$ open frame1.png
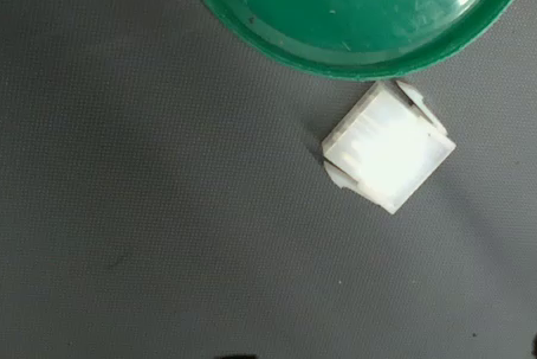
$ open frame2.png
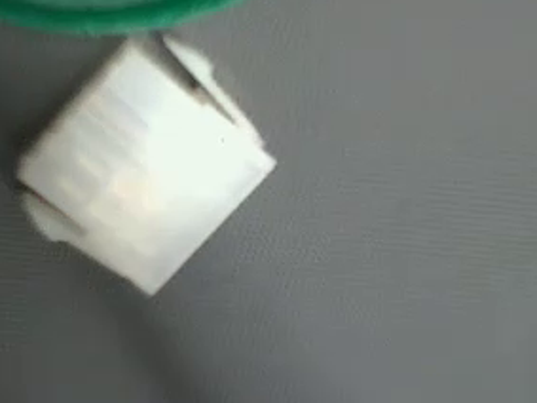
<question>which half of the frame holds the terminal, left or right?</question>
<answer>left</answer>
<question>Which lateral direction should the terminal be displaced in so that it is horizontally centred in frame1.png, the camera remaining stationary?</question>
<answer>left</answer>
